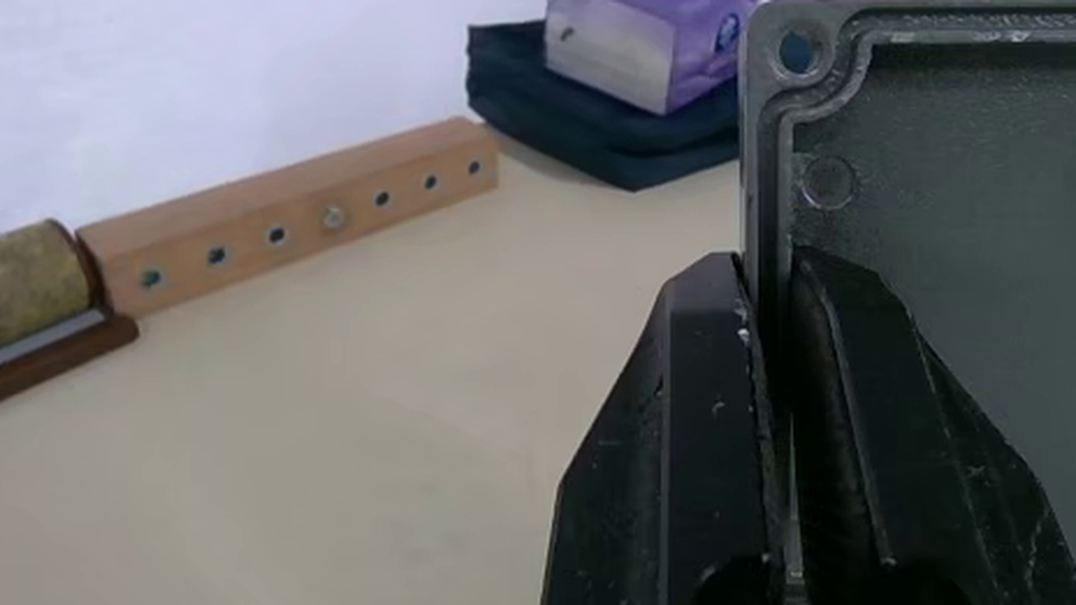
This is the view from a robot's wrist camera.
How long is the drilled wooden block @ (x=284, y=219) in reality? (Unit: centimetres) 20.1 cm
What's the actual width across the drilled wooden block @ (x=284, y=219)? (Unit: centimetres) 4.4 cm
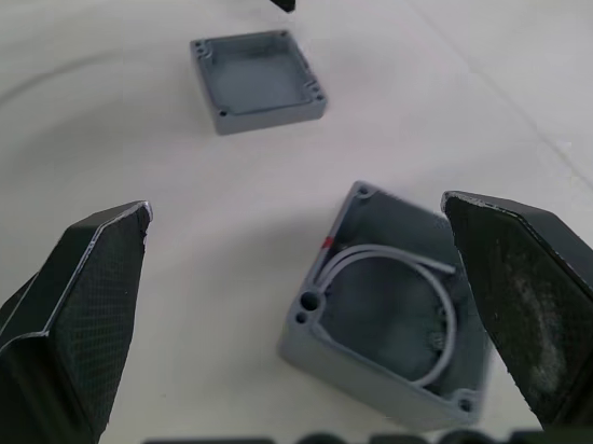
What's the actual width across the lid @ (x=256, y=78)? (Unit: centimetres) 7.3 cm
